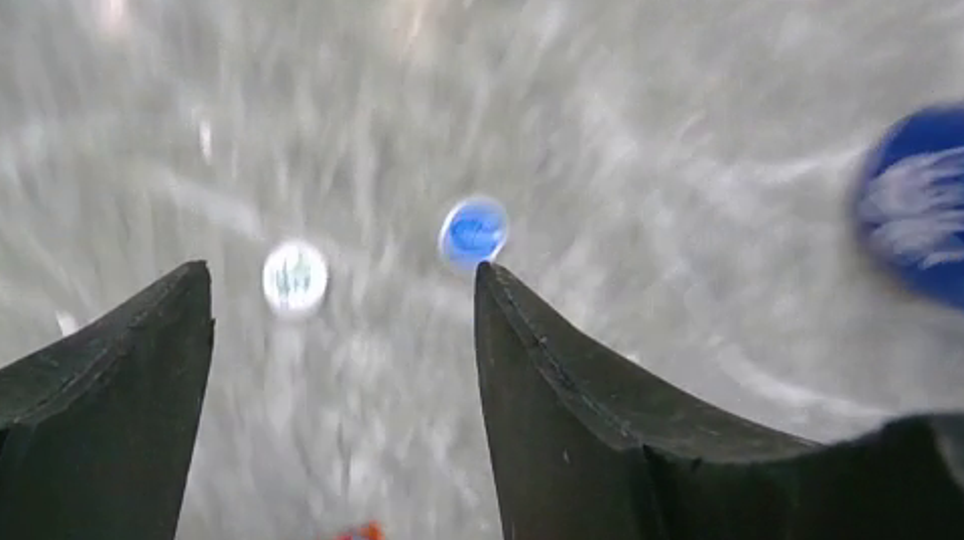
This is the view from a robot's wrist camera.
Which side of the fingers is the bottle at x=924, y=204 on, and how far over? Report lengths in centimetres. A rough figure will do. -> 24 centimetres to the right
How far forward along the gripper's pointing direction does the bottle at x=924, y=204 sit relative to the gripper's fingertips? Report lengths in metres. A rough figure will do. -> 0.13 metres
